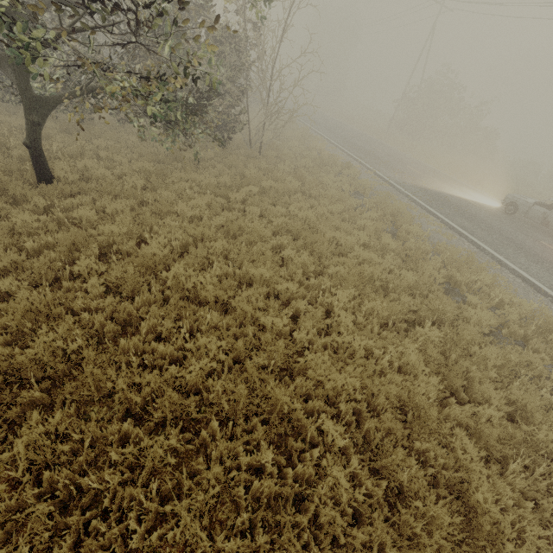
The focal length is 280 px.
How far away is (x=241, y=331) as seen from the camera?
199 inches

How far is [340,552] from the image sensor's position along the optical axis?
119 inches

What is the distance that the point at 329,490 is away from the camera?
3.39 meters

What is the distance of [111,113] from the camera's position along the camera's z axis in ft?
41.0

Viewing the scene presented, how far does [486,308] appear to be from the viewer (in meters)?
6.89

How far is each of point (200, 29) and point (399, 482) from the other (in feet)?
48.9

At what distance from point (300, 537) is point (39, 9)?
7.52 meters

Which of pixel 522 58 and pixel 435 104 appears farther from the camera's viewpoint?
pixel 522 58

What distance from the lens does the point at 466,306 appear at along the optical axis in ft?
22.2

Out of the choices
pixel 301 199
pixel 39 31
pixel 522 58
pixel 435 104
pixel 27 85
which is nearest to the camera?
pixel 39 31

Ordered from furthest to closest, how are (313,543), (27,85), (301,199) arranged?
1. (301,199)
2. (27,85)
3. (313,543)

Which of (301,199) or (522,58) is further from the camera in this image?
(522,58)

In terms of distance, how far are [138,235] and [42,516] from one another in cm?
508

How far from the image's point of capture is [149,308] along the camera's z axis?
4.70 metres

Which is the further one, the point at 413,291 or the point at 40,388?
the point at 413,291

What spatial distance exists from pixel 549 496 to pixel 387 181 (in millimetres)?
14314

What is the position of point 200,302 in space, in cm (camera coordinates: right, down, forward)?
(-155, 54, 566)

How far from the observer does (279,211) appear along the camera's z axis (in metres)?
9.13

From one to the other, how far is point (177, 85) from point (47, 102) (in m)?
4.65

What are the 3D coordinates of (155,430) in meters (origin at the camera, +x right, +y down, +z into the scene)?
(-1.61, 2.04, 3.66)

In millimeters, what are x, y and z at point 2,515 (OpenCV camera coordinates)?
(-2676, 2331, 2697)
